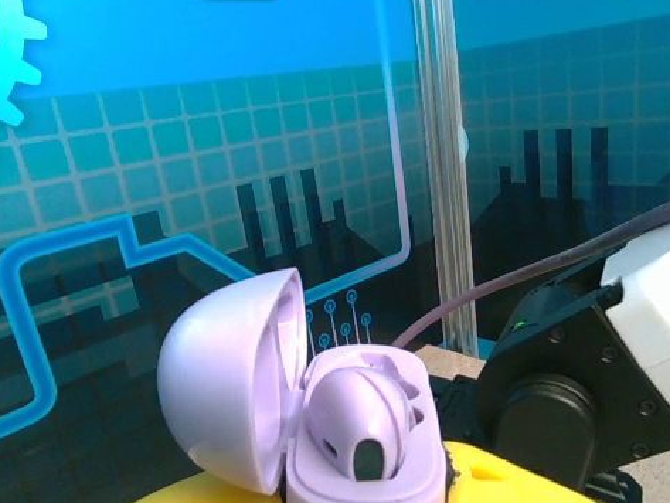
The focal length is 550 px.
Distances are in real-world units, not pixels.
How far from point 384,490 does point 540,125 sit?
686mm

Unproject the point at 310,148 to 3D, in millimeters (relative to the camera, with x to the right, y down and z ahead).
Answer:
(-27, -119, 647)

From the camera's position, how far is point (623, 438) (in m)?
0.183

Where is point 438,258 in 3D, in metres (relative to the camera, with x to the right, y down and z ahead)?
(0.153, 0.011, 0.811)

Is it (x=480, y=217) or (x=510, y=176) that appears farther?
(x=480, y=217)

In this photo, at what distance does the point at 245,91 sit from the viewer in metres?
0.586

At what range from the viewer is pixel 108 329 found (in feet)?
1.681

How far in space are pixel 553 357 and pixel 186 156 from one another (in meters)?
0.443

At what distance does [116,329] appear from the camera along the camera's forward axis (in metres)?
0.517

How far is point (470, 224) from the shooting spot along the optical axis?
0.792 m

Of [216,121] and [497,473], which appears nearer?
[497,473]

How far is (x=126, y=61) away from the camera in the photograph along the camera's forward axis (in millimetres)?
506

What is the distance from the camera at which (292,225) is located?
2.096 feet

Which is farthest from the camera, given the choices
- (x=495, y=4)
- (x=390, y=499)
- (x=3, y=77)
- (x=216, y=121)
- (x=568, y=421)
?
(x=495, y=4)

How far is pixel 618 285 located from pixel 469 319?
0.658 m

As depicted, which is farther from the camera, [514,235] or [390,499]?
[514,235]

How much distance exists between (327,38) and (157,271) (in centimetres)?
32.9

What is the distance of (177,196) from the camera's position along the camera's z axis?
0.547 metres

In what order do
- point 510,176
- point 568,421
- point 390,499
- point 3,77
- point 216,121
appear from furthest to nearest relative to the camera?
point 510,176, point 216,121, point 3,77, point 568,421, point 390,499

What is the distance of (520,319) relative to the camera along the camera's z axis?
0.218m

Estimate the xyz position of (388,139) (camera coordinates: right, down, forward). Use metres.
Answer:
(0.071, -0.146, 0.726)

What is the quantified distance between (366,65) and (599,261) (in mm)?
533

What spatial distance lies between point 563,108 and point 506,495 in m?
0.661
